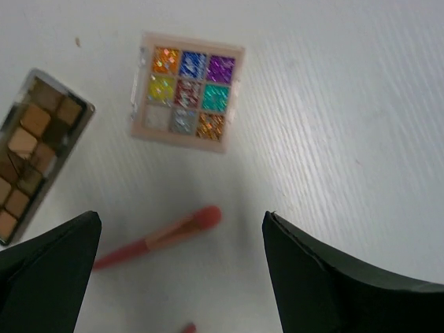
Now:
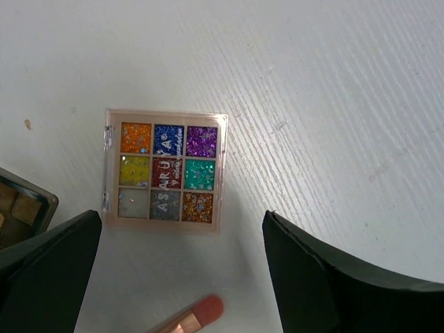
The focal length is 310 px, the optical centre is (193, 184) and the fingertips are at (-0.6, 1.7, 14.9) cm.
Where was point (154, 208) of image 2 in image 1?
[173, 123]
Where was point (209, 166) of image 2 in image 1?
[224, 92]
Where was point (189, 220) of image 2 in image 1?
[201, 137]
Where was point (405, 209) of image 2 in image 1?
[395, 153]
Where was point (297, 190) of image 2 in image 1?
[299, 123]
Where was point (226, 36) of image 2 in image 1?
out of view
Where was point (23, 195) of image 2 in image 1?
[67, 100]
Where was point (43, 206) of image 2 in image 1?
[82, 110]
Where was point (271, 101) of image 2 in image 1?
[287, 41]
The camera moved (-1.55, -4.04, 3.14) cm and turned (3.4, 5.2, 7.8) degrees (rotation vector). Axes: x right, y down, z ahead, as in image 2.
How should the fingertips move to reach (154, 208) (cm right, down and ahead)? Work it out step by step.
Match in image 1: (173, 123)
Lens distortion: small
Without the rotation = (173, 123) rotated by (-3.4, -5.2, -7.8) degrees = (138, 146)
Parallax in y = 146 - 208 = -62 px
Pixels from centre = 146 - 184 = -38 px
Depth = (focal length * move down - pixels from centre * move ahead) / parallax = (310 * (-4.04) - (-38) * 3.14) / (-62) = (-1252.4 - (-119.32)) / (-62) = -1133.08 / (-62) = 18.3 cm
Right of the camera = (x - centre x) * depth / focal length = (154 - 193) * 18.3 / 310 = -2.3 cm
Down from the camera = (y - centre y) * depth / focal length = (208 - 184) * 18.3 / 310 = 1.4 cm
From the fingertips = (right, down, depth) - fingertips = (-2.3, 1.4, 18.3) - (-0.6, 1.7, 14.9) = (-1.7, -0.3, 3.4) cm
Would the fingertips close on that exact spot? no
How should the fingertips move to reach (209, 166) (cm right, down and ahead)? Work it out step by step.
Match in image 1: (224, 92)
Lens distortion: small
Without the rotation = (224, 92) rotated by (-3.4, -5.2, -7.8) degrees = (184, 111)
Parallax in y = 111 - 166 = -55 px
Pixels from centre = 111 - 184 = -73 px
Depth = (focal length * move down - pixels from centre * move ahead) / parallax = (310 * (-4.04) - (-73) * 3.14) / (-55) = (-1252.4 - (-229.22)) / (-55) = -1023.18 / (-55) = 18.6 cm
Right of the camera = (x - centre x) * depth / focal length = (209 - 193) * 18.6 / 310 = 1.0 cm
Down from the camera = (y - centre y) * depth / focal length = (166 - 184) * 18.6 / 310 = -1.1 cm
From the fingertips = (right, down, depth) - fingertips = (1.0, -1.1, 18.6) - (-0.6, 1.7, 14.9) = (1.6, -2.8, 3.7) cm
Would the fingertips close on that exact spot? no
